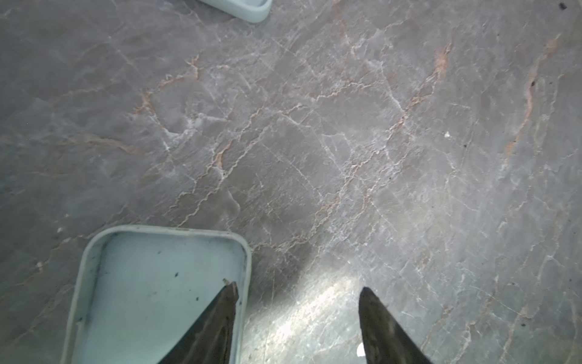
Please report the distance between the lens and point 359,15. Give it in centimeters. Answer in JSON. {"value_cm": 15}
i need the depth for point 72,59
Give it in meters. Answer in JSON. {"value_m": 0.10}
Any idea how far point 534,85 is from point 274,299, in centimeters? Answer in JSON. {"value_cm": 31}
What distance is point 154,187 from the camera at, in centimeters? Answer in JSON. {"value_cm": 11}
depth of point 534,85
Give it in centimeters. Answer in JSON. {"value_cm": 21}
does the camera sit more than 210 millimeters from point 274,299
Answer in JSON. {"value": false}
